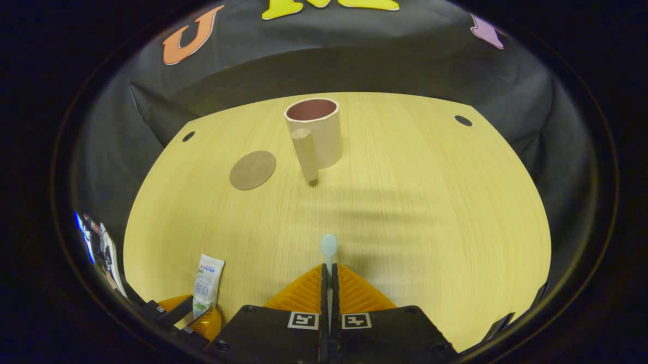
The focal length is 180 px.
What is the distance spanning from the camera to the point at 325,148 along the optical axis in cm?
25.2

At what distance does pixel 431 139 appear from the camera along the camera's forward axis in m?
0.31

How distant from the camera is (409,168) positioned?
26.7 centimetres

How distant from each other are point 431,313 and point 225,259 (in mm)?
278

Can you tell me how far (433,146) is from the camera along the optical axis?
0.977 feet

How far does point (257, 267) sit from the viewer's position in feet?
0.62

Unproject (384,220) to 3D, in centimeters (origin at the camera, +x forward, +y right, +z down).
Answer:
(21.4, 7.7, 5.3)

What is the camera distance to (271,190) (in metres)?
0.27

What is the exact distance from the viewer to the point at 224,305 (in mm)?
153

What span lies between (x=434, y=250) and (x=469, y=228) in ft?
0.24

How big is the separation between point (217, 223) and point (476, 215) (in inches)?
15.67

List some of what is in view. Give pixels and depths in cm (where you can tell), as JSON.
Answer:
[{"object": "toothbrush", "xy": [329, 247], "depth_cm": 15.0}, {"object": "coaster", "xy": [253, 169], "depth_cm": 30.2}, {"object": "cup", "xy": [315, 134]}]

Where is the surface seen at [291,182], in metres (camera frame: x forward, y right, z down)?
(0.272, -0.049, -0.001)

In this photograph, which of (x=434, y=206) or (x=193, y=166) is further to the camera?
(x=193, y=166)

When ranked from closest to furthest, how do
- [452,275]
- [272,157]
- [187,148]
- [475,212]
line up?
[452,275] < [475,212] < [272,157] < [187,148]

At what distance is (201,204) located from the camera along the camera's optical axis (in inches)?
10.43

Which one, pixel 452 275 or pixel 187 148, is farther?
pixel 187 148

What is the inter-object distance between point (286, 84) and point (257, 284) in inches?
21.72
